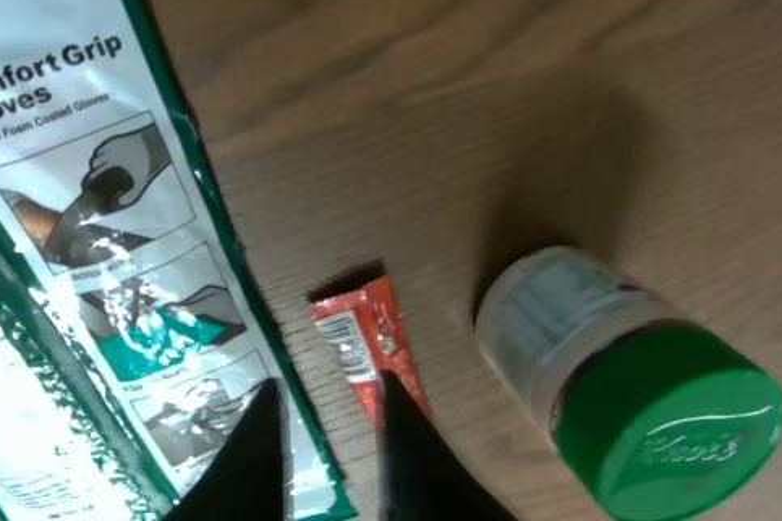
When the jar at x=656, y=410 is spotted before the red packet at x=358, y=319 during a straight side-to-side glance across the photo, toward which side, right or left, is the glance moving? Answer in JSON. Answer: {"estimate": "left"}
Interpolating halfway from the red packet at x=358, y=319 toward the jar at x=656, y=410, is the new point to the left or right of where you started? Answer in JSON. Answer: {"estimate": "right"}
